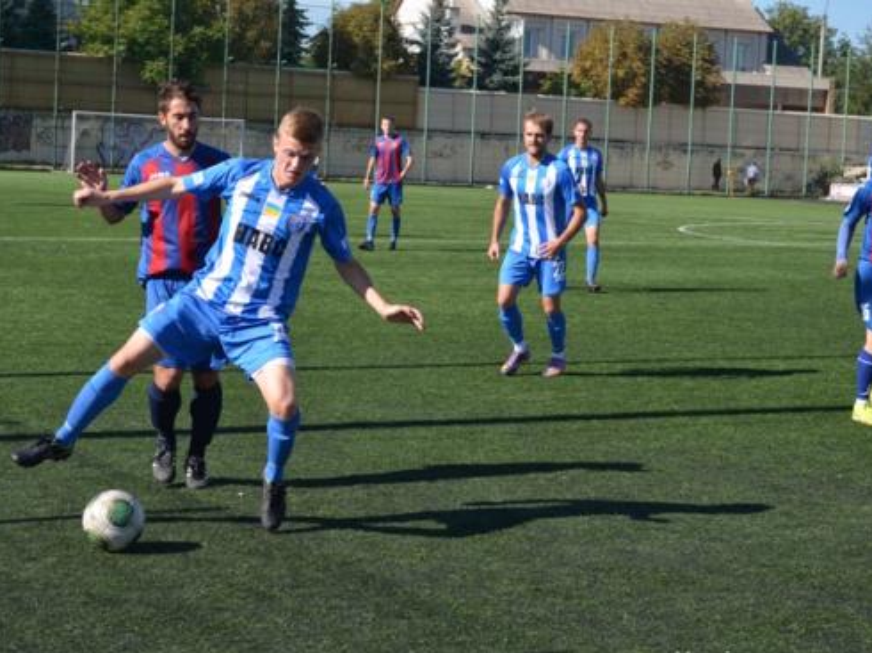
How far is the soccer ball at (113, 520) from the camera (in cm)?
673.0
